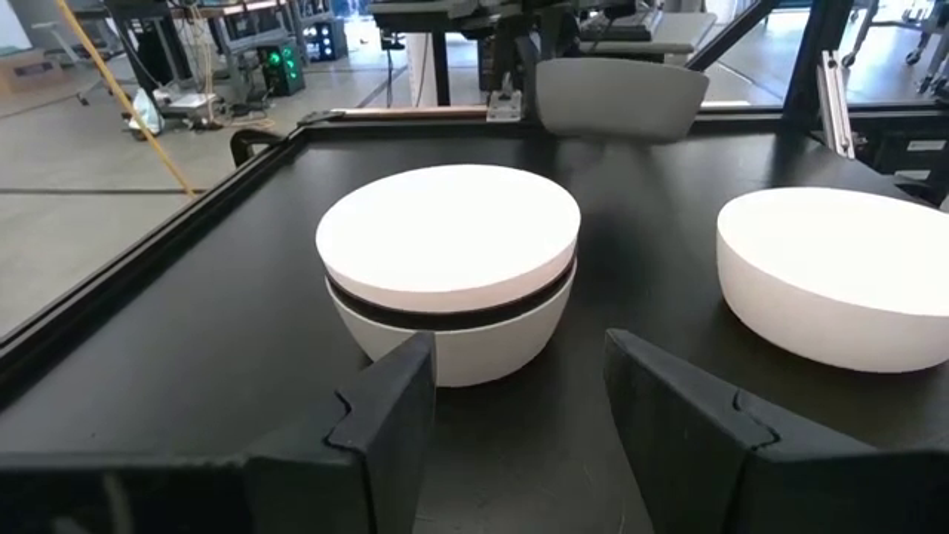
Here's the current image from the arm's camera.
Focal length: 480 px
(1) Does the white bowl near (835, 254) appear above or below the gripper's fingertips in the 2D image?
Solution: above
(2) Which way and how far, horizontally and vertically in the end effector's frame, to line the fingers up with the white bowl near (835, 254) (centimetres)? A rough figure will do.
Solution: right: 26, then down: 6
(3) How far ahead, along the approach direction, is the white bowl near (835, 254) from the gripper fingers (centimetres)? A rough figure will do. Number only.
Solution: 25
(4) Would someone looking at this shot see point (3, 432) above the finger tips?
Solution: no
